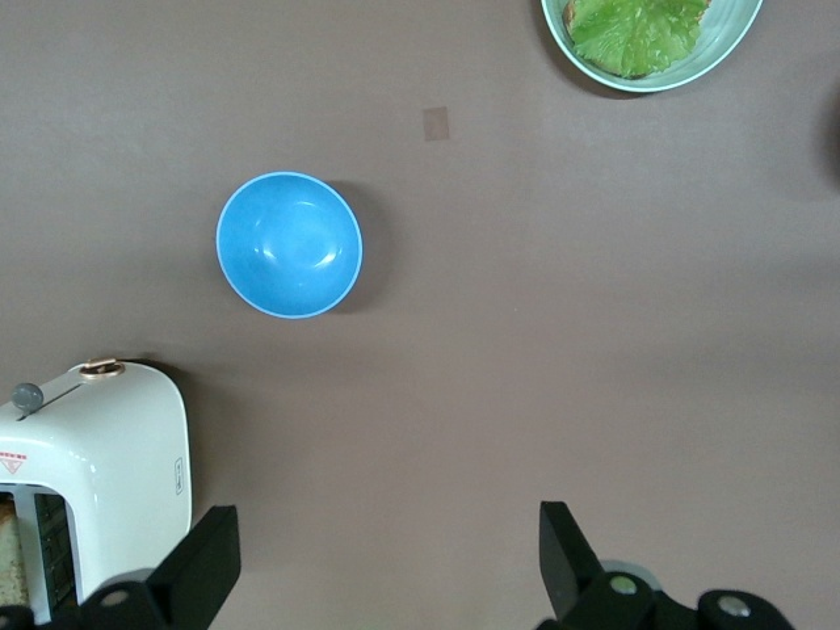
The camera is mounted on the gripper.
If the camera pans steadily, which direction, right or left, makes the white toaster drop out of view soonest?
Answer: Right
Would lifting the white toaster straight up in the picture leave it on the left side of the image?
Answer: Yes
